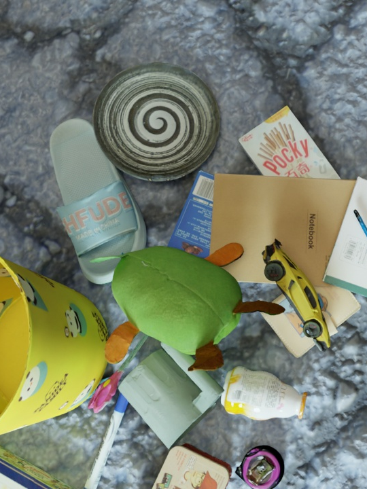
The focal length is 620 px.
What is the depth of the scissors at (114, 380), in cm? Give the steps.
Opposite edges: (146, 335), (92, 410)
True size across the view: about 12.5 cm
Size in pixels = sqrt((146 - 92)^2 + (410 - 335)^2) = 92 px
Distance from the camera = focal length * true size / size in pixels = 620 * 12.5 / 92 = 84.2 cm
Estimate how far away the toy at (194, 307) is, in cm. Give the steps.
Opposite edges: (119, 306), (282, 307)
True size across the view: about 20.3 cm
Size in pixels = sqrt((282 - 119)^2 + (307 - 306)^2) = 163 px
Distance from the camera = focal length * true size / size in pixels = 620 * 20.3 / 163 = 77.2 cm
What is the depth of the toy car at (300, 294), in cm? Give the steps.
Opposite edges: (265, 245), (330, 345)
True size across the view: about 15.2 cm
Size in pixels = sqrt((330 - 265)^2 + (345 - 245)^2) = 119 px
Distance from the camera = focal length * true size / size in pixels = 620 * 15.2 / 119 = 79.2 cm
